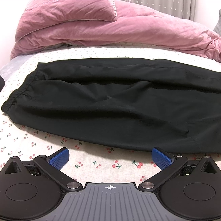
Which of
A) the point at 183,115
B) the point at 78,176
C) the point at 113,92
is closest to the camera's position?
the point at 78,176

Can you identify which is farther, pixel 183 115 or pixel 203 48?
pixel 203 48

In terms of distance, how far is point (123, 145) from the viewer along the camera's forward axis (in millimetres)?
197

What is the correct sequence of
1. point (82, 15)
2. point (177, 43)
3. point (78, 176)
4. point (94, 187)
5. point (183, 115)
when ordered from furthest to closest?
point (177, 43)
point (82, 15)
point (183, 115)
point (78, 176)
point (94, 187)

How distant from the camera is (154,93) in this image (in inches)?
11.89

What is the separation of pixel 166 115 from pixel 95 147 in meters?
0.156

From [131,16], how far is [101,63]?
0.425 meters

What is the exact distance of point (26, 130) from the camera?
0.236 metres

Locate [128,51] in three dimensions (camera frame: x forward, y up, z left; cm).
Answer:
(55.0, 28.1, -8.6)

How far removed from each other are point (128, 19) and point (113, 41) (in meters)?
0.162

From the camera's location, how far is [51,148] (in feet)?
0.687

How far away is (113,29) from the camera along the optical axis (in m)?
0.550

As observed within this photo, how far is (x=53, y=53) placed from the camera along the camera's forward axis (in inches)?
22.76

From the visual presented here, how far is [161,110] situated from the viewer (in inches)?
10.18

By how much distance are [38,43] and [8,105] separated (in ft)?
1.682

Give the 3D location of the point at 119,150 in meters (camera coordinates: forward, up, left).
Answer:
(0.208, -0.069, -0.015)

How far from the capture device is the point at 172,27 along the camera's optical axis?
0.539 metres

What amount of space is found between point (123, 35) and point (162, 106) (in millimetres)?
479

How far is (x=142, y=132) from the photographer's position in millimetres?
217

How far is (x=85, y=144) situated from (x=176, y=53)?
0.678 m

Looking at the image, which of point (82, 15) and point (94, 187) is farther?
point (82, 15)

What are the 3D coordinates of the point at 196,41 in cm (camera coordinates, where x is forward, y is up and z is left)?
(56.5, 43.6, -52.5)
